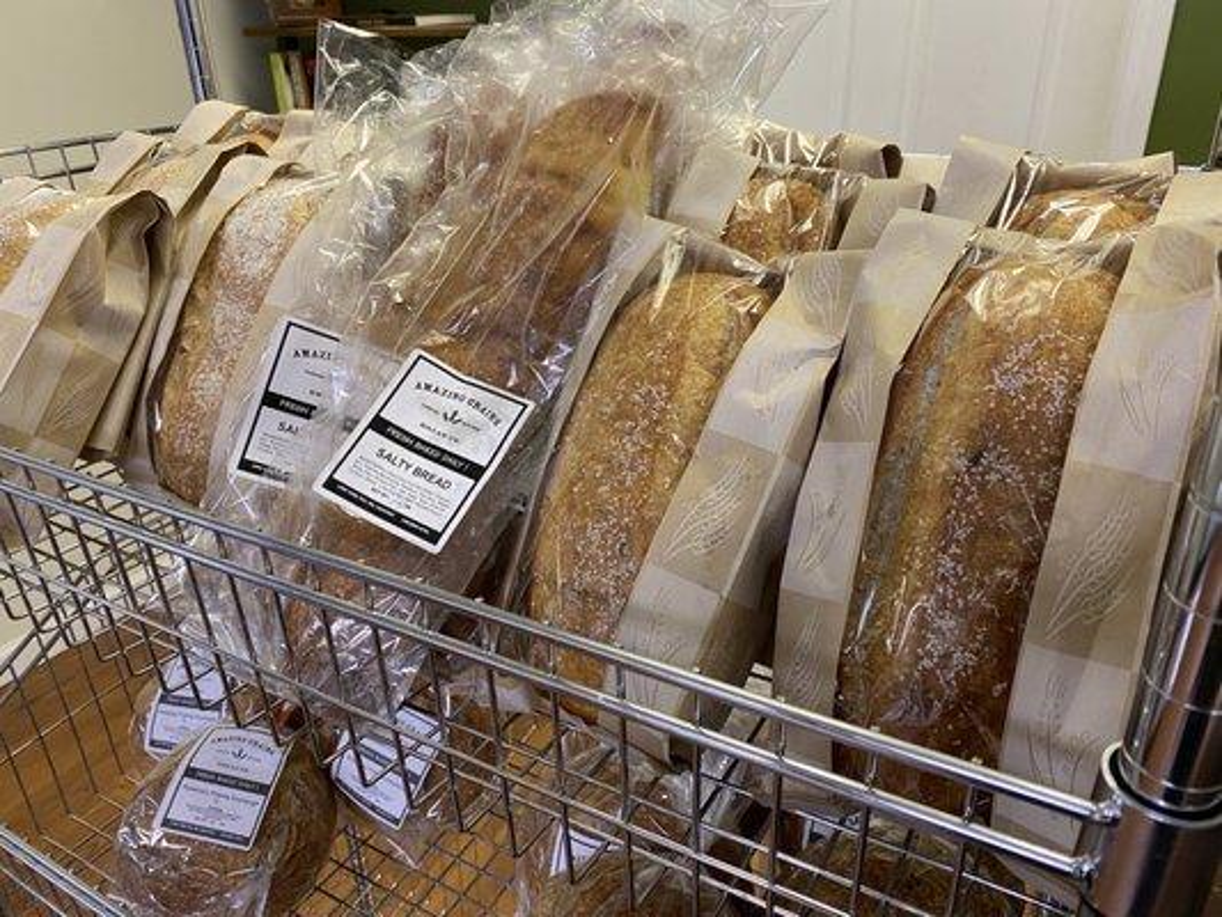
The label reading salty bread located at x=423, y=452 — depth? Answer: Around 0.752 m.
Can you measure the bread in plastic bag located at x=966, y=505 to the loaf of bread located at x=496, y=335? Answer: Around 0.298 m.
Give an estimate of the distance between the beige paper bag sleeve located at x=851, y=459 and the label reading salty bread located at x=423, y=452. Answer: Around 0.236 m.
